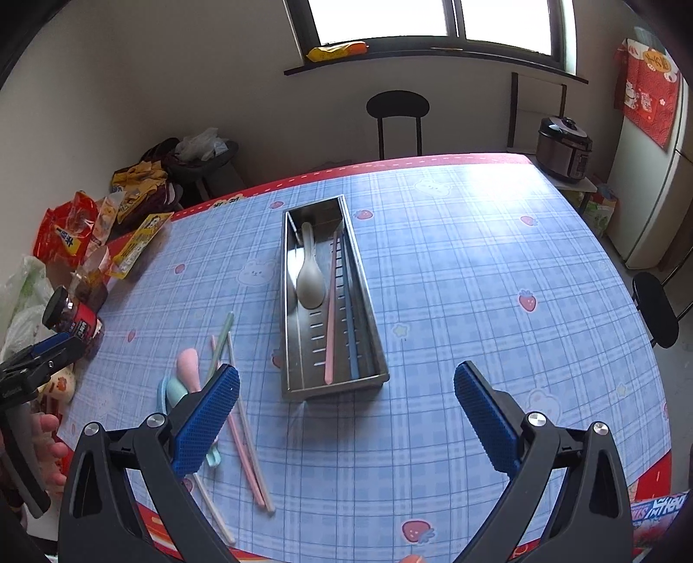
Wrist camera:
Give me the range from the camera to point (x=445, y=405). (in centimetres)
22.4 cm.
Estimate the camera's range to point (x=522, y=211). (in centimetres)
35.5 cm.
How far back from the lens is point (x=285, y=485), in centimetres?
20.2 cm.
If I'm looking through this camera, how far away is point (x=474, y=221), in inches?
14.2 in.
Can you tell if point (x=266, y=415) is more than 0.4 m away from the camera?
No.
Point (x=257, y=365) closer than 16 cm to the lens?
No.
